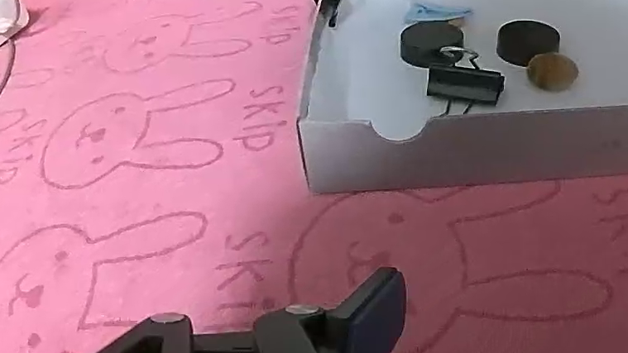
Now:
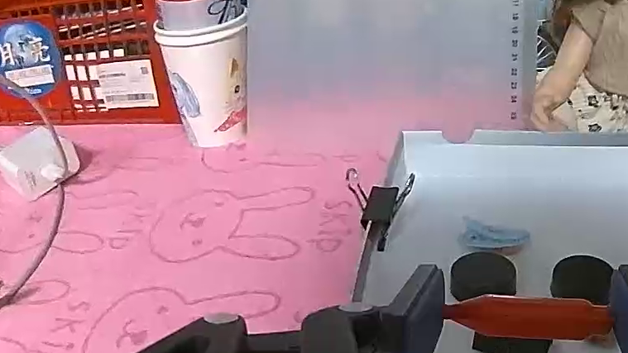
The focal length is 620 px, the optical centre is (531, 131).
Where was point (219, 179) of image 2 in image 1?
[167, 7]
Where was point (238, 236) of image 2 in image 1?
[189, 44]
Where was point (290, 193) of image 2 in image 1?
[237, 7]
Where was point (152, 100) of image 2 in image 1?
out of view
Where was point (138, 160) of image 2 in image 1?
[85, 7]
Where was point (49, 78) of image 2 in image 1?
out of view
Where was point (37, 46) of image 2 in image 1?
out of view
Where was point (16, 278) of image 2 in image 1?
out of view
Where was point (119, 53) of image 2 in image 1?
out of view
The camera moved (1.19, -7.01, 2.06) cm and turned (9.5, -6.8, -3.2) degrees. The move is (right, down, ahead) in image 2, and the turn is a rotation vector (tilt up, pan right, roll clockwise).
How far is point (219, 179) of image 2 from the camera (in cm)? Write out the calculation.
Same point in image 1: (167, 7)
Lens distortion: too large to triangulate
Depth ≈ 39.9 cm
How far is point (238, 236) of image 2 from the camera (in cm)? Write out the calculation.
Same point in image 1: (189, 44)
Lens distortion: too large to triangulate
Depth ≈ 34.1 cm
